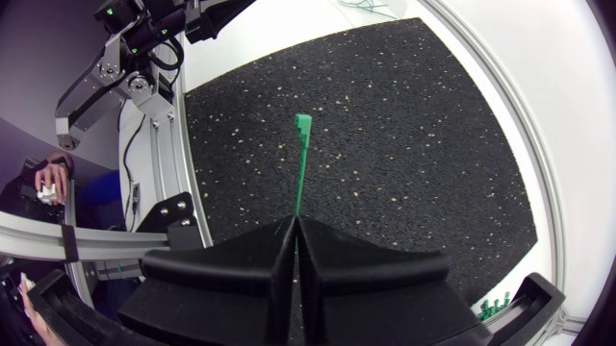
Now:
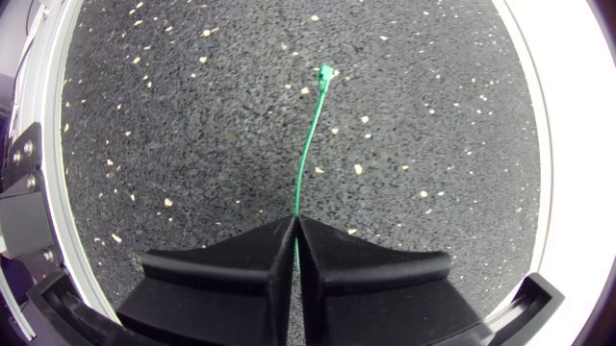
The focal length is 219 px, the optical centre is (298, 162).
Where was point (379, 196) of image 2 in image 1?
[369, 204]
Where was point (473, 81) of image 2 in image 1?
[421, 128]
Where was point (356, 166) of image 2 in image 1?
[355, 193]
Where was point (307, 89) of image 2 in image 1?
[328, 165]
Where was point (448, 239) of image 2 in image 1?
[420, 222]
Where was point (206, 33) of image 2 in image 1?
[280, 147]
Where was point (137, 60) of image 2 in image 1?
[248, 161]
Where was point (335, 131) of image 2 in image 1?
[343, 180]
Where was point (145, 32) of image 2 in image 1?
[247, 147]
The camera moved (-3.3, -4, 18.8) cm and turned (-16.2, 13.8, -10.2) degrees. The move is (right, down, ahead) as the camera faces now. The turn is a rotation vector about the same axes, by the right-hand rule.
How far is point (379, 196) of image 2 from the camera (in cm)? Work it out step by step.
Same point in image 1: (369, 204)
Lens distortion: small
Corrected for the turn = (369, 204) rotated by (16.2, -13.8, 10.2) degrees = (311, 148)
Shift in x = 311 − 379 = -68 px
Pixels from centre = 311 − 298 = 13 px
Depth = (focal length × move right − pixels from centre × move ahead) / shift = (219 × (-3.3) − 13 × 18.8) / (-68) = (-722.7 − 244.4) / (-68) = -967.1 / (-68) = 14.2 cm
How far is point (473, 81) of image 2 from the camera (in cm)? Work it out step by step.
Same point in image 1: (421, 128)
Lens distortion: too large to triangulate
Depth by eye ≈ 15.5 cm
